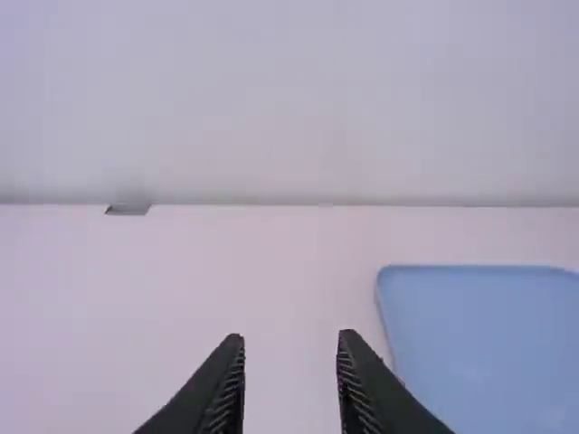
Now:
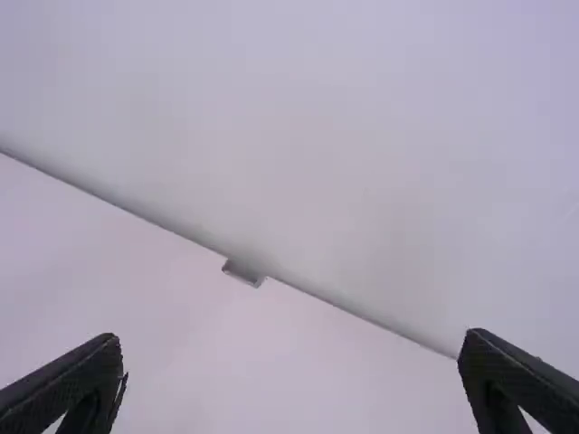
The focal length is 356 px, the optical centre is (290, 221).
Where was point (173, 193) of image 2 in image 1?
[33, 163]
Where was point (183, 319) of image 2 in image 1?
[72, 254]
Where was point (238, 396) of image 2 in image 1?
[139, 286]
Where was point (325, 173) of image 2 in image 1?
[150, 75]
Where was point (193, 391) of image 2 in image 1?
[93, 296]
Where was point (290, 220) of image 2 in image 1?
[147, 138]
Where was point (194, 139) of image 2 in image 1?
[23, 95]
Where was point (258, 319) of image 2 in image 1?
[149, 233]
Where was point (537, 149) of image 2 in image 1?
out of view
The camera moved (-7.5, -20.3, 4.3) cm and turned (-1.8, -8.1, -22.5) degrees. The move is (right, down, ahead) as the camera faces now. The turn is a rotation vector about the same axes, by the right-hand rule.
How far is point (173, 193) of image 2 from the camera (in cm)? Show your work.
Match in image 1: (33, 163)
Lens distortion: small
With the camera's turn undone = (33, 163) rotated by (1.8, 8.1, 22.5) degrees = (139, 78)
Parallax in y = 78 - 193 = -115 px
Pixels from centre = 78 - 221 = -143 px
Depth = (focal length · move down - pixels from centre · move ahead) / parallax = (356 · (-20.3) - (-143) · 4.3) / (-115) = (-7226.8 - (-614.9)) / (-115) = -6611.9 / (-115) = 57.5 cm
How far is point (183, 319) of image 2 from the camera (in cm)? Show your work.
Match in image 1: (72, 254)
Lens distortion: small
With the camera's turn undone = (72, 254) rotated by (1.8, 8.1, 22.5) degrees = (141, 171)
Parallax in y = 171 - 319 = -148 px
Pixels from centre = 171 - 221 = -50 px
Depth = (focal length · move down - pixels from centre · move ahead) / parallax = (356 · (-20.3) - (-50) · 4.3) / (-148) = (-7226.8 - (-215)) / (-148) = -7011.8 / (-148) = 47.4 cm
